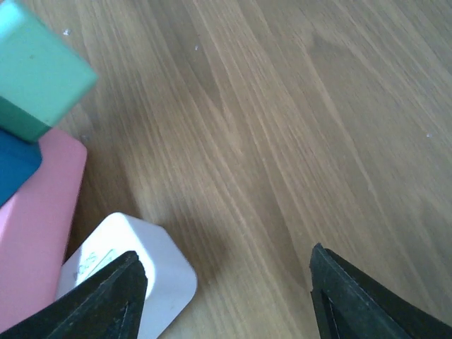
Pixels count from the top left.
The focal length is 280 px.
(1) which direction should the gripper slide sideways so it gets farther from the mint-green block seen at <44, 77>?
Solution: right
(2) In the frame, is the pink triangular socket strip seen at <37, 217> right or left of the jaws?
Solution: left
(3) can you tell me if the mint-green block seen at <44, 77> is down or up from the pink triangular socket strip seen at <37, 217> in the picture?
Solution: up
